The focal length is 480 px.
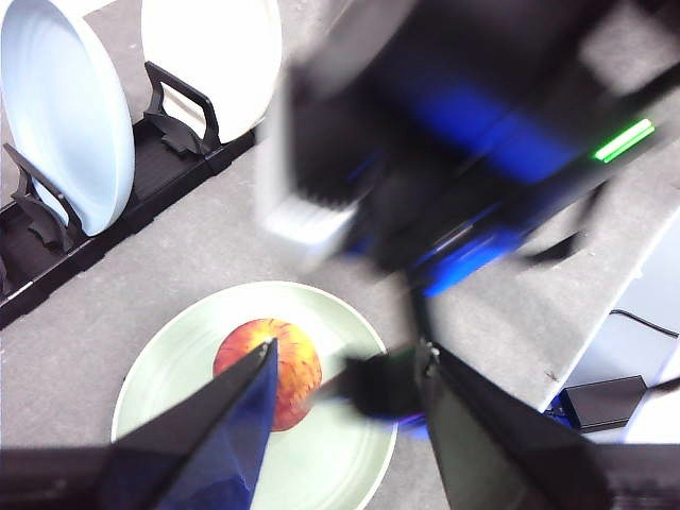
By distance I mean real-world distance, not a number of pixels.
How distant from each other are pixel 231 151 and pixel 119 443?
1.490ft

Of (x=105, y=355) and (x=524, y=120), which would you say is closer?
(x=524, y=120)

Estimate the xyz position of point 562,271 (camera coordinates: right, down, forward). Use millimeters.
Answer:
(186, 14, 420)

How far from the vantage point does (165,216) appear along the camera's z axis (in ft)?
1.569

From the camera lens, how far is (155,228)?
471mm

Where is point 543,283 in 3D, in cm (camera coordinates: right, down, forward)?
(16.7, 2.4, 41.4)

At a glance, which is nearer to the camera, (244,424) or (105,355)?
(244,424)

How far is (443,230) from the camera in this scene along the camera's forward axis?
16.9cm

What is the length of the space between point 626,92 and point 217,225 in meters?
0.392

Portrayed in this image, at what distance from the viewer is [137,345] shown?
0.404 metres

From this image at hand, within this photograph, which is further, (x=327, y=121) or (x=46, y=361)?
(x=46, y=361)

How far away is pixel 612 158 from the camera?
15.3 cm

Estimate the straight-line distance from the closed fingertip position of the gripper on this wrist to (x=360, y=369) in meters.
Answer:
0.068

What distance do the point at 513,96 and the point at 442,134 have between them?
2.1 centimetres

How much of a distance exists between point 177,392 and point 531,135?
1.086 feet

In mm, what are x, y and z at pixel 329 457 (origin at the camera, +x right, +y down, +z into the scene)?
(-13, 141, 338)

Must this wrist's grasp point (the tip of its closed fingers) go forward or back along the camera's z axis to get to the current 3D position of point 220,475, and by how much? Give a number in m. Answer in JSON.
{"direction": "back", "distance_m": 0.044}

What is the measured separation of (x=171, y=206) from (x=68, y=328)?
0.477 feet

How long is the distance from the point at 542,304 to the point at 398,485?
0.611 feet

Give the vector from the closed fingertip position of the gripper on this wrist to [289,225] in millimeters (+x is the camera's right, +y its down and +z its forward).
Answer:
(-19, -37, 22)

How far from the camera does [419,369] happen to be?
0.127 meters

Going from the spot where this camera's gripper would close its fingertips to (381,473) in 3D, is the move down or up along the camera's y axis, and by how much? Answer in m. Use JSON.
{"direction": "down", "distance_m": 0.116}

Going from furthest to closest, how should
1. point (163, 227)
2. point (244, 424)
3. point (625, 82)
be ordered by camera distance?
point (163, 227), point (625, 82), point (244, 424)

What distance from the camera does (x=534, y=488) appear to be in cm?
6.9

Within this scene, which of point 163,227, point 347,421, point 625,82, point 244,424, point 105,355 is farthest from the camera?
point 163,227

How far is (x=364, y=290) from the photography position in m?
0.422

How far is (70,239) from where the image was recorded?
0.432 meters
